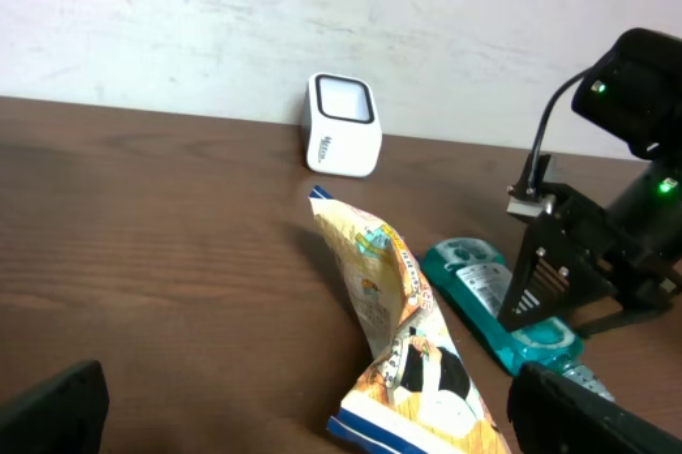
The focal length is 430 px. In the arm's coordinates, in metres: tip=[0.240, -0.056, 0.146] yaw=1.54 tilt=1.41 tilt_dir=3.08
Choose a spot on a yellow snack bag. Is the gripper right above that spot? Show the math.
Yellow snack bag: pixel (416, 416)
Where the gripper would land: below the image
Offset right in the image ~ 0.079 m
Offset up in the image ~ 0.060 m
Image right, in the arm's axes = (cos(yaw), sin(yaw)) = (cos(1.54), sin(1.54)) = (0.031, 1.000)
Image up, in the arm's axes = (-sin(yaw), cos(yaw)) = (-1.000, 0.031)
Move = offset right * image right + offset up * image up = 0.079 * (0.031, 1.000) + 0.060 * (-1.000, 0.031) = (-0.058, 0.081) m
Goal = tip + move = (0.240, -0.056) + (-0.058, 0.081) = (0.182, 0.025) m
Distance to move = sqrt((-0.058)**2 + 0.081**2) = 0.100 m
Lined up (within 0.02 m)? 0.100 >= 0.02, so no
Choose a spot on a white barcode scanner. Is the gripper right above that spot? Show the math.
White barcode scanner: pixel (342, 124)
Where the gripper would land: below the image
Offset right in the image ~ 0.062 m
Offset up in the image ~ 0.417 m
Image right, in the arm's axes = (cos(yaw), sin(yaw)) = (cos(1.54), sin(1.54)) = (0.031, 1.000)
Image up, in the arm's axes = (-sin(yaw), cos(yaw)) = (-1.000, 0.031)
Move = offset right * image right + offset up * image up = 0.062 * (0.031, 1.000) + 0.417 * (-1.000, 0.031) = (-0.415, 0.075) m
Goal = tip + move = (0.240, -0.056) + (-0.415, 0.075) = (-0.175, 0.019) m
Distance to move = sqrt((-0.415)**2 + 0.075**2) = 0.422 m
Lined up (within 0.02 m)? 0.422 >= 0.02, so no
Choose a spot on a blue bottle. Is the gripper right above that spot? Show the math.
Blue bottle: pixel (466, 272)
Where the gripper would land: below the image
Offset right in the image ~ 0.166 m
Offset up in the image ~ 0.217 m
Image right, in the arm's axes = (cos(yaw), sin(yaw)) = (cos(1.54), sin(1.54)) = (0.031, 1.000)
Image up, in the arm's axes = (-sin(yaw), cos(yaw)) = (-1.000, 0.031)
Move = offset right * image right + offset up * image up = 0.166 * (0.031, 1.000) + 0.217 * (-1.000, 0.031) = (-0.212, 0.173) m
Goal = tip + move = (0.240, -0.056) + (-0.212, 0.173) = (0.028, 0.117) m
Distance to move = sqrt((-0.212)**2 + 0.173**2) = 0.274 m
Lined up (within 0.02 m)? 0.274 >= 0.02, so no
